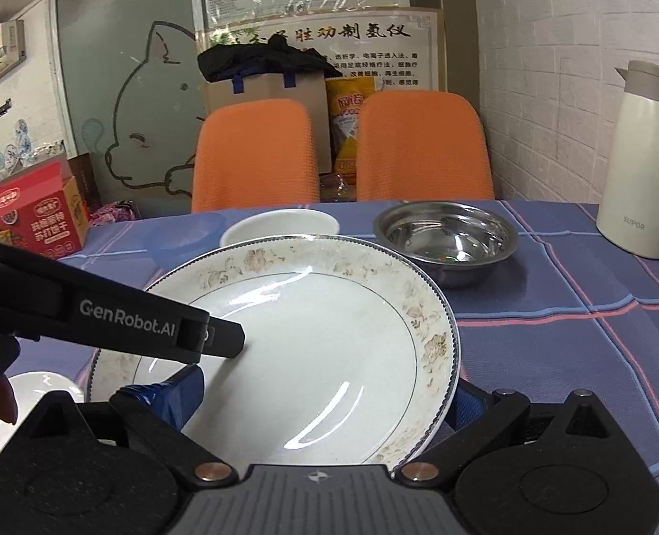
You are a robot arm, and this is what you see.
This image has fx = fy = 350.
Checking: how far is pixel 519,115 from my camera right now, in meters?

0.872 m

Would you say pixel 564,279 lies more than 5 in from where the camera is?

Yep

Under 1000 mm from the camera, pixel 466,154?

Yep

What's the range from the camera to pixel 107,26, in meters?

1.088 m

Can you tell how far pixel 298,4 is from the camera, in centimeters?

105.3 cm

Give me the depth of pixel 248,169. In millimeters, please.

900 mm

